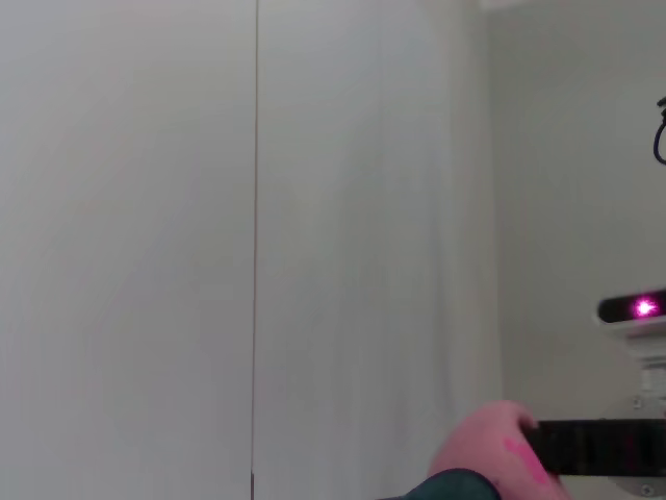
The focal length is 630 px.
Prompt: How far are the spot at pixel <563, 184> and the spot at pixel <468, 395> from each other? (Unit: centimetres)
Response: 64.7 cm

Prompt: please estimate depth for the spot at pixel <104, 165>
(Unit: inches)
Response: 20.0 in

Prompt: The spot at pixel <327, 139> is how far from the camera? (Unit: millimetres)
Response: 858 mm

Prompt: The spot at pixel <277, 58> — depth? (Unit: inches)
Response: 29.9 in

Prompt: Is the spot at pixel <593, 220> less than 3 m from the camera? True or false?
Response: true

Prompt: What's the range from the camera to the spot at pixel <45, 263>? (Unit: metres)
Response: 0.451 m

